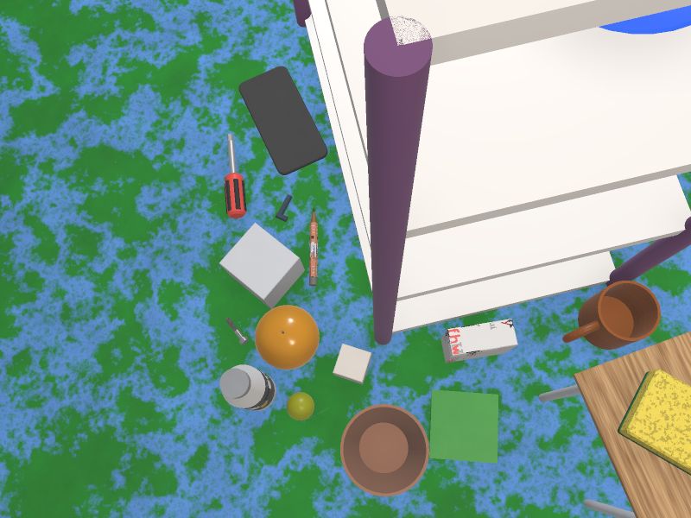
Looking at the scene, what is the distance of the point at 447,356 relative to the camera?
771mm

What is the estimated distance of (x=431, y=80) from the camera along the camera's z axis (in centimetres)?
43.1

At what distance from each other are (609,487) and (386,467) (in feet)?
0.840

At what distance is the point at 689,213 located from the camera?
61.0 centimetres

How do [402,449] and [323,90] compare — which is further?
[323,90]

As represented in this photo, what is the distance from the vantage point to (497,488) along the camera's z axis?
76.3cm

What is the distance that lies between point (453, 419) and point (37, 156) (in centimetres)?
65.0

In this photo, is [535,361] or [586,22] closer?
[586,22]

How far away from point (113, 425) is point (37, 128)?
424mm

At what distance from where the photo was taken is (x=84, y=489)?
0.785 meters

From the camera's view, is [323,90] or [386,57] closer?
[386,57]

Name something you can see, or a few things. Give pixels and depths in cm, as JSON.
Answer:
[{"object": "screwdriver", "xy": [234, 186], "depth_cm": 84.9}, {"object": "ball", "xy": [300, 406], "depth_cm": 76.6}, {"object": "mug", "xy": [619, 313], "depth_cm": 80.5}, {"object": "cube", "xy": [352, 363], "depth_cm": 77.2}]

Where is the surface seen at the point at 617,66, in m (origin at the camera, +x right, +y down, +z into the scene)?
(0.176, -0.125, 0.428)

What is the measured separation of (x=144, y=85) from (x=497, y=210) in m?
0.670

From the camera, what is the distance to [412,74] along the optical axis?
0.206 meters

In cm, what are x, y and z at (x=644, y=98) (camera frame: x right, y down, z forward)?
(19.1, -10.2, 42.1)

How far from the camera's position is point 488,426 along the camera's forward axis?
2.542 feet

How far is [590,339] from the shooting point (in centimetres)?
79.1
